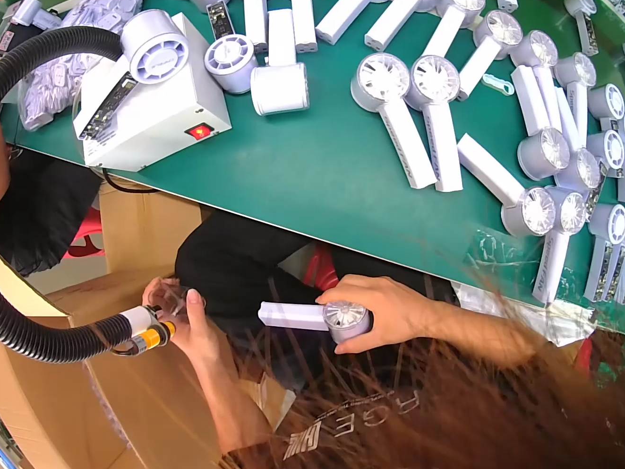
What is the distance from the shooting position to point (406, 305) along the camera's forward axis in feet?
1.07

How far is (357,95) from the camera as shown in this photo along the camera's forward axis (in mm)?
303

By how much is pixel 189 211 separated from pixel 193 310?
1.422 feet

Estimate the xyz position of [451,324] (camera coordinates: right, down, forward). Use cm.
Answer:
(17.8, 11.5, 33.0)

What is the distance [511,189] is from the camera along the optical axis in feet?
0.89

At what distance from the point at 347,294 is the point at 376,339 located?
0.209 feet

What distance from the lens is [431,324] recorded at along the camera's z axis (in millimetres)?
325

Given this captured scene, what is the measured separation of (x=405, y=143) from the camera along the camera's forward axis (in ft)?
0.93

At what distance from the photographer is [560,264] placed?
276 millimetres

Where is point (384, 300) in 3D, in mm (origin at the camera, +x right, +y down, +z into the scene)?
(83, 76, 321)

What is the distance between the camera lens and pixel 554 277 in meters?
0.28

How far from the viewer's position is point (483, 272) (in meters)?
0.32

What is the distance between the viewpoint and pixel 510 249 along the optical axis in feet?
1.04

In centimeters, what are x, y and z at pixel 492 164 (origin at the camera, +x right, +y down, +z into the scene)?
(20.2, -7.9, 27.6)
